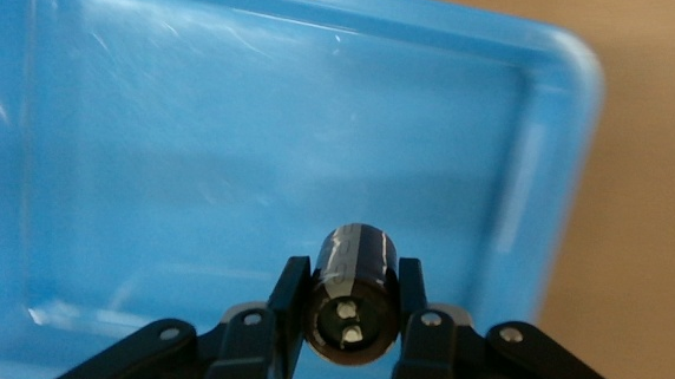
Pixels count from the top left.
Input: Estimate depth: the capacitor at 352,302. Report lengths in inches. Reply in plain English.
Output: The capacitor at 352,302 appears at a camera distance of 5 in.
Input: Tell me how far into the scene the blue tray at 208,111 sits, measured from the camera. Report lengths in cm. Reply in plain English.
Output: The camera is separated from the blue tray at 208,111 by 26 cm.
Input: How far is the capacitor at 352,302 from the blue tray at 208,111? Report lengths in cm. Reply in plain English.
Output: distance from the capacitor at 352,302 to the blue tray at 208,111 is roughly 17 cm
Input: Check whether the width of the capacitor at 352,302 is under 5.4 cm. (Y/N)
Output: Y
